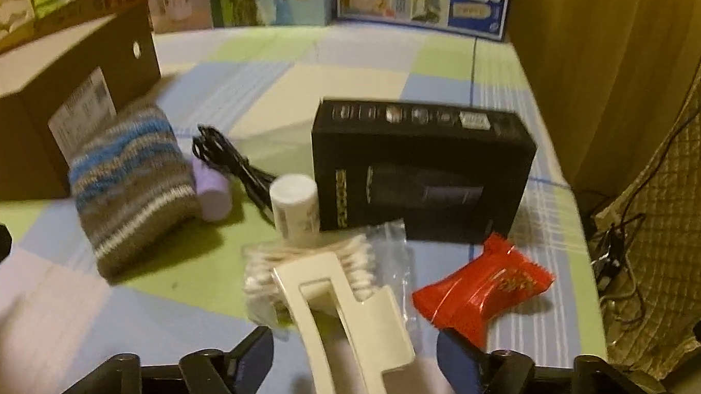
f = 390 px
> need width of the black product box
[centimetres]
8.7
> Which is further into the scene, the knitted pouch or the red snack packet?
knitted pouch
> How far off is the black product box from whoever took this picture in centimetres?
21.1
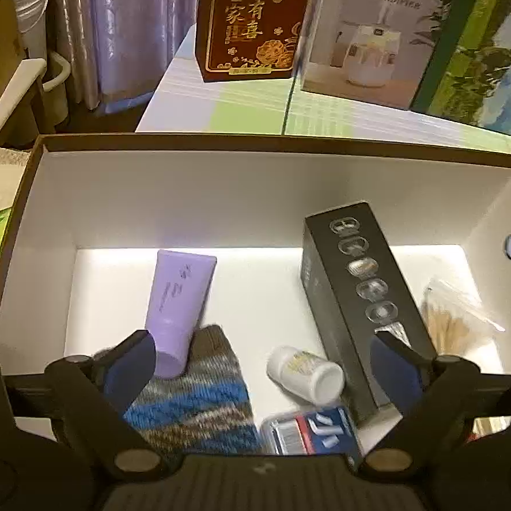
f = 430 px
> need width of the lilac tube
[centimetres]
3.2
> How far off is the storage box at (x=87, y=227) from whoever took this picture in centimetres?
28.9
